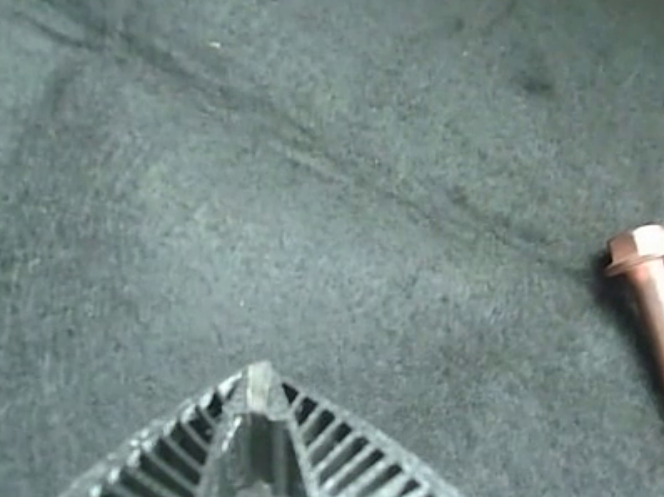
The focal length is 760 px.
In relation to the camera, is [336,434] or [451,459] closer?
[336,434]

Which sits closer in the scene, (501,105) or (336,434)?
(336,434)

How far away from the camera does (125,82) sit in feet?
0.60

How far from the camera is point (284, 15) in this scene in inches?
7.98

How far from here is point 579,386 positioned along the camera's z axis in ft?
0.61

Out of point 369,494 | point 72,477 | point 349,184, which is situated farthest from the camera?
point 349,184

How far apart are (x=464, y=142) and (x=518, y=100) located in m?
0.02

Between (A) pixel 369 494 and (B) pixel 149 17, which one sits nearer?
(A) pixel 369 494

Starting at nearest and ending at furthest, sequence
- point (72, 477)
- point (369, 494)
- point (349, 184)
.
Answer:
point (369, 494)
point (72, 477)
point (349, 184)

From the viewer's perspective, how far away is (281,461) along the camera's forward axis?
11.4cm

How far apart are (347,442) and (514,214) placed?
0.11 m

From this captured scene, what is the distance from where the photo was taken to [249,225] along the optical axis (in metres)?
0.18

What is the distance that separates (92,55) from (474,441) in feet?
0.42

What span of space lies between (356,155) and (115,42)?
64mm

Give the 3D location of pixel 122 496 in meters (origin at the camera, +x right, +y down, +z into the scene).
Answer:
(-0.025, 0.030, 0.091)

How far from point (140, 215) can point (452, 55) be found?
10.0cm

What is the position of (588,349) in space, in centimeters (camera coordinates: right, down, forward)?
(6.5, 2.6, 19.2)

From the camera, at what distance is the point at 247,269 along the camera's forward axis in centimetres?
17.3

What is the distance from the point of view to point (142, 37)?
0.616 ft

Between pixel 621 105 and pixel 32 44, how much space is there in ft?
0.53

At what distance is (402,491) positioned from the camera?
3.76 inches

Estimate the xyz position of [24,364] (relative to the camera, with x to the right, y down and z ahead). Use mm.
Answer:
(-62, 23, 152)

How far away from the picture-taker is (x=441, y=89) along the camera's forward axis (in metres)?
0.21
